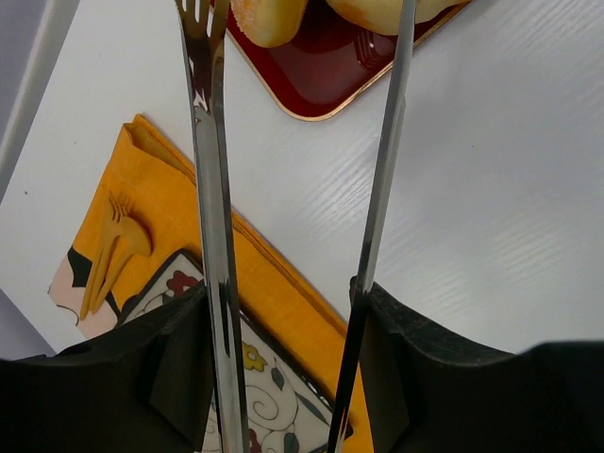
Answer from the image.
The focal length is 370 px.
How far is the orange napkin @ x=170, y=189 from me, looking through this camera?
29.4 centimeters
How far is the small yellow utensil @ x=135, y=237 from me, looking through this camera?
33.0 centimeters
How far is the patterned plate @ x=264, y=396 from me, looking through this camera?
33.4 centimeters
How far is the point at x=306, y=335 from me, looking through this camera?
29.1 centimeters
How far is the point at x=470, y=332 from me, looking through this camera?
24.5 centimeters
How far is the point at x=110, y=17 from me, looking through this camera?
27.1 centimeters
